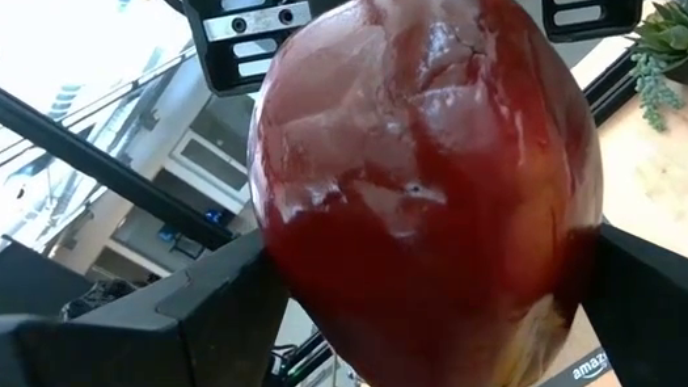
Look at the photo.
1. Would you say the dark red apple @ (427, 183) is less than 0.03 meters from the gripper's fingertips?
Nope.
